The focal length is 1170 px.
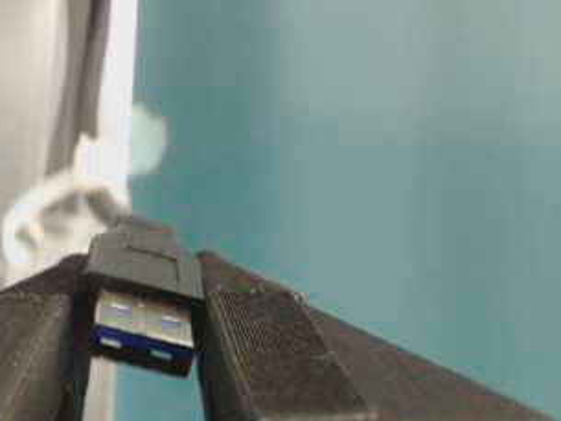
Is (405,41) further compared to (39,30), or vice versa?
(405,41)

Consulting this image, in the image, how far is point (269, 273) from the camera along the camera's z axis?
0.294 m

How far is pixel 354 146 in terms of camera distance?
1.015ft

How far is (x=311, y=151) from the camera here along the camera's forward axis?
0.307 metres

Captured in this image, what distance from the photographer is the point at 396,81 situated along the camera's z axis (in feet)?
1.043

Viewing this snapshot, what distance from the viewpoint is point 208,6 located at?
12.36 inches

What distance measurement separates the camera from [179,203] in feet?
0.967

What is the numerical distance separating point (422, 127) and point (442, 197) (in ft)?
0.065

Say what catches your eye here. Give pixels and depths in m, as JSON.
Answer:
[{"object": "usb plug", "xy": [146, 317], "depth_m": 0.140}]

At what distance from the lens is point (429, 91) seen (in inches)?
12.55

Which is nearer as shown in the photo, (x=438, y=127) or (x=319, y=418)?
(x=319, y=418)

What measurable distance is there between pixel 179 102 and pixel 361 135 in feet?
0.159

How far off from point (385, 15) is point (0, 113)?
0.362 feet

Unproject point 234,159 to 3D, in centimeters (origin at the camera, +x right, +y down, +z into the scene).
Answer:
(-1.2, -1.3, 30.2)

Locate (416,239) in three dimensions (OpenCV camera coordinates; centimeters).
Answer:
(3.5, 0.8, 30.4)

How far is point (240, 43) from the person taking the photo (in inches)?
12.29

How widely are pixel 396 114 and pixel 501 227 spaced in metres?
0.040
